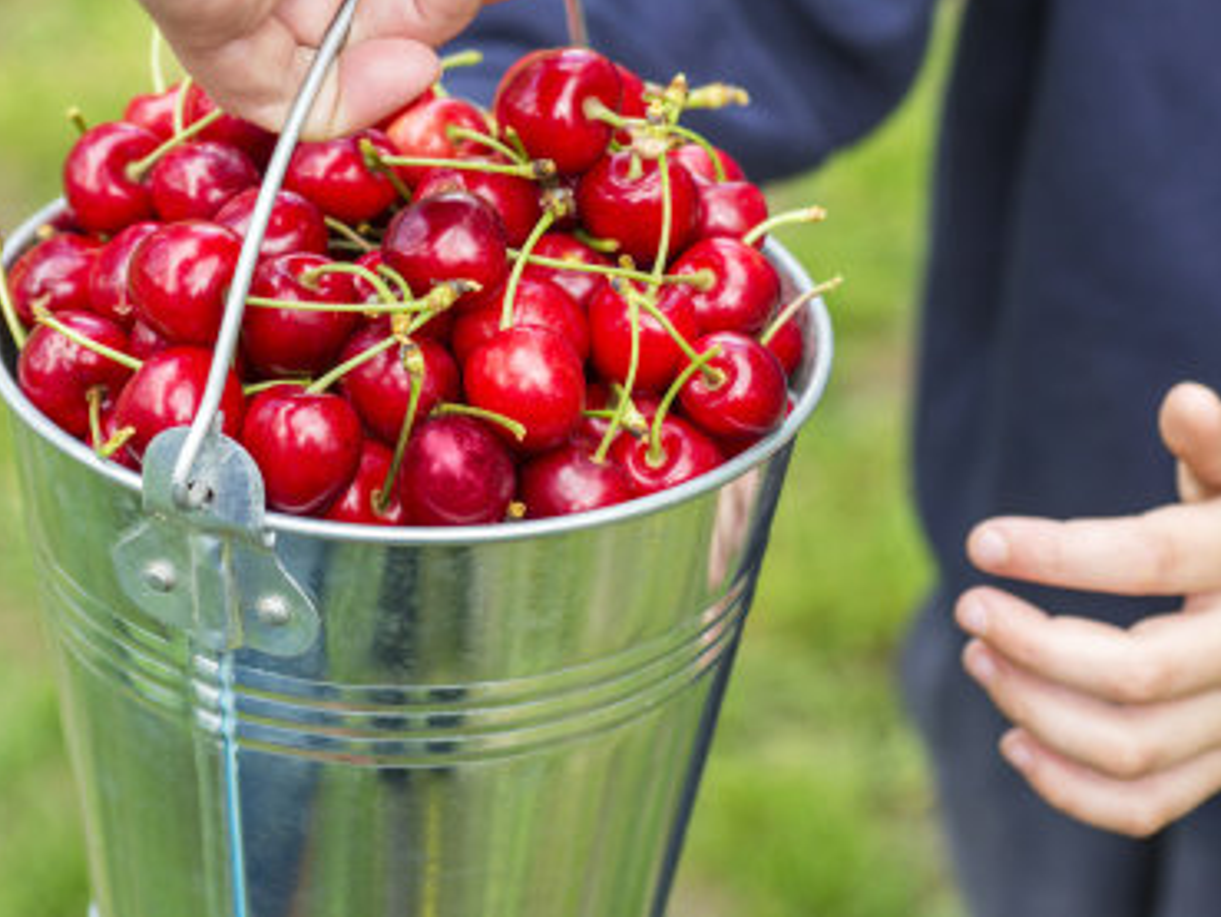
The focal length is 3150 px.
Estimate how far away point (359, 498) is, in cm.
56.9
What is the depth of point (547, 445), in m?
0.581
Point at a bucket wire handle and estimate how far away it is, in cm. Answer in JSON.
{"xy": [220, 475], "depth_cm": 52.6}
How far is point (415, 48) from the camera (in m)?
0.612
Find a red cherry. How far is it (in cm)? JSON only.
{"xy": [521, 312], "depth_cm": 59.0}
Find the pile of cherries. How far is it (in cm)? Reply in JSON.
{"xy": [421, 299], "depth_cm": 58.2}
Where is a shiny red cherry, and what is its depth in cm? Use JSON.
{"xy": [167, 402], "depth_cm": 55.7}
